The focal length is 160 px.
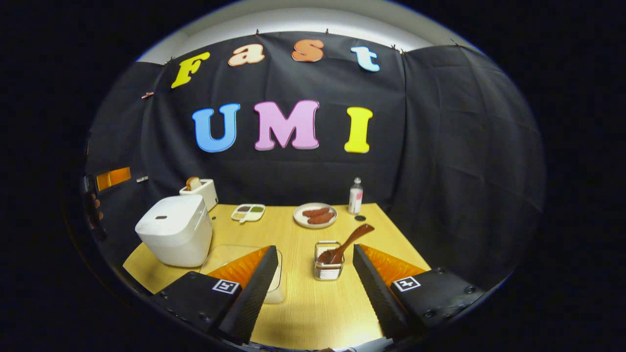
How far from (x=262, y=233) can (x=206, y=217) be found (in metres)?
0.237

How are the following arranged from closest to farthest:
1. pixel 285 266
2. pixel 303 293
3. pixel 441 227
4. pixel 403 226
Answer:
pixel 303 293 < pixel 285 266 < pixel 441 227 < pixel 403 226

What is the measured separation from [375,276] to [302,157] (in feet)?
2.692

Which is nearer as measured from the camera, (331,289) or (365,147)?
(331,289)

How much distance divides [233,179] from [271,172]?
0.244 meters

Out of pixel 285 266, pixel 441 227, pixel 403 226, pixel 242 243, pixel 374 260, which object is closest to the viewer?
pixel 374 260

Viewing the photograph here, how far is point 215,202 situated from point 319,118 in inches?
31.64

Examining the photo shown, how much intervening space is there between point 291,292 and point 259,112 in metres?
0.906

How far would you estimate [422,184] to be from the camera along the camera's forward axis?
0.805 m

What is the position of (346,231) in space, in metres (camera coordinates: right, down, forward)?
(0.135, 0.236, 0.598)

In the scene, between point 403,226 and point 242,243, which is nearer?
point 242,243

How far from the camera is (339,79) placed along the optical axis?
74.5cm

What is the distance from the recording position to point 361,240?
20.99 inches

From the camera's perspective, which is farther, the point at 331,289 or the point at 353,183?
the point at 353,183

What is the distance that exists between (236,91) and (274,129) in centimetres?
36.1

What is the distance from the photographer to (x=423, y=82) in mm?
666

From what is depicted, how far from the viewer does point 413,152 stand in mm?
856

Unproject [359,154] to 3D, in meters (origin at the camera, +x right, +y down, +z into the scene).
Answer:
(0.273, -0.173, 0.906)

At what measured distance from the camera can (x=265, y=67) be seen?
0.654 m

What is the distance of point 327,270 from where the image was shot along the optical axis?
0.338 meters

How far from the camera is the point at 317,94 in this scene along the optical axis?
761 millimetres

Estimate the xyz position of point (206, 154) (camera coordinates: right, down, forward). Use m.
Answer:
(-0.640, -0.175, 0.765)

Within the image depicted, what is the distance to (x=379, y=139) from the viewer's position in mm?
893
